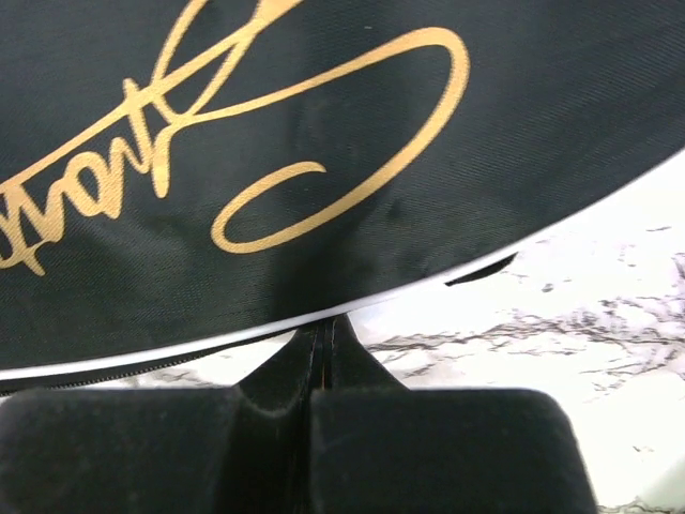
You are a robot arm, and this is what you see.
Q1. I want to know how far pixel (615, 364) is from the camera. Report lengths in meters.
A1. 0.18

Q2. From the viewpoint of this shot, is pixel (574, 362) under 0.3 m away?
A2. yes

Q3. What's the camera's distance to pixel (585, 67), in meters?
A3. 0.12

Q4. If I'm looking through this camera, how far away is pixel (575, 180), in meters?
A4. 0.13

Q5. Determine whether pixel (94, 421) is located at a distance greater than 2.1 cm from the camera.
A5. yes

